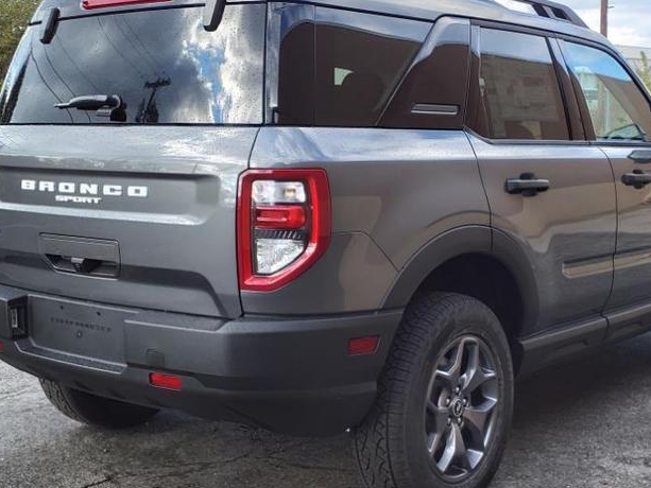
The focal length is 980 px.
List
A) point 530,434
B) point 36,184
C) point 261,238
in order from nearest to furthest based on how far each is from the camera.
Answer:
1. point 261,238
2. point 36,184
3. point 530,434

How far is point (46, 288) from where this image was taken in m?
3.52

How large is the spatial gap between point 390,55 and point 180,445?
1975 mm

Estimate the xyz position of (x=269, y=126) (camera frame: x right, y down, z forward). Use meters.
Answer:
(-0.17, -0.36, 3.05)

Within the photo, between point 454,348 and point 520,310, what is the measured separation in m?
0.49

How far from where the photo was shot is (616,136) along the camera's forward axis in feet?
15.3

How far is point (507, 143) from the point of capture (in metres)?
3.85

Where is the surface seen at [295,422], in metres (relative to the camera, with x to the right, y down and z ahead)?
(-0.10, 0.58, 3.17)

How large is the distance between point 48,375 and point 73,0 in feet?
4.57

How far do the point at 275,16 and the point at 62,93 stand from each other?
97 cm

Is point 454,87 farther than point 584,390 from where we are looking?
No

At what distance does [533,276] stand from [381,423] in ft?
3.24

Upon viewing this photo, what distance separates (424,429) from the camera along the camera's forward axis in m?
3.37

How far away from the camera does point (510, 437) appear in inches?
175

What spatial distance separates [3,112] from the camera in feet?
12.8

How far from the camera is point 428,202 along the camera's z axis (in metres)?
3.35

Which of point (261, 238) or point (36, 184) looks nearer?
point (261, 238)

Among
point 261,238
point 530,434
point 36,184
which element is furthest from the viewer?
point 530,434

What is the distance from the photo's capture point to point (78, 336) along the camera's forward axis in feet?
11.1

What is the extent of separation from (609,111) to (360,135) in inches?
76.9

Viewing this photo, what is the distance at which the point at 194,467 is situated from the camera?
4044 mm

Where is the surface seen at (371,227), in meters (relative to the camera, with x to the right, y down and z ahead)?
(0.15, -0.05, 3.13)

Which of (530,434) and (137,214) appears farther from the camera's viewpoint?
(530,434)
